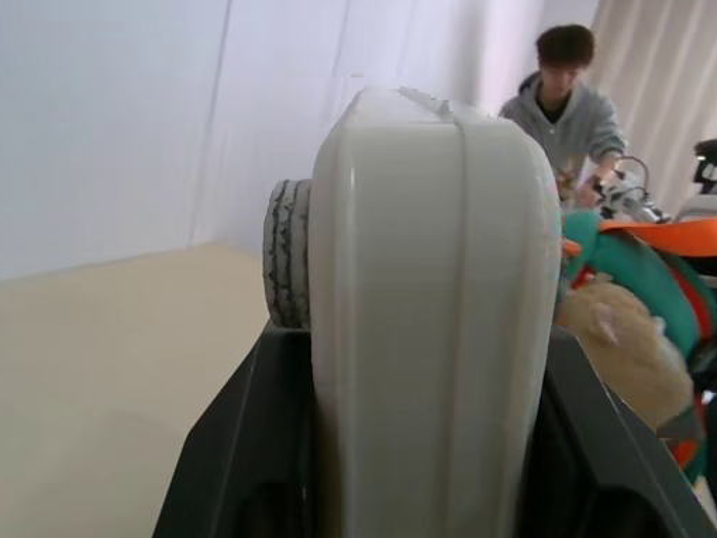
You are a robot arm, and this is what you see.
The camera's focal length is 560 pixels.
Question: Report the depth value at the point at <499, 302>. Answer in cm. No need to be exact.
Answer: Roughly 6 cm

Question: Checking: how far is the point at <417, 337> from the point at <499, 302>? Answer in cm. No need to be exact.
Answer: Roughly 1 cm

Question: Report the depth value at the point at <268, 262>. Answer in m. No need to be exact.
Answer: Roughly 0.08 m

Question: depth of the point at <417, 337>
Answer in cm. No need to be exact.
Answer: Roughly 6 cm

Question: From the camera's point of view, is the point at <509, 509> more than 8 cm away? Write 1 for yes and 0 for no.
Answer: 0

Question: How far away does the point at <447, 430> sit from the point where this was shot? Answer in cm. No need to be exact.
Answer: Roughly 6 cm

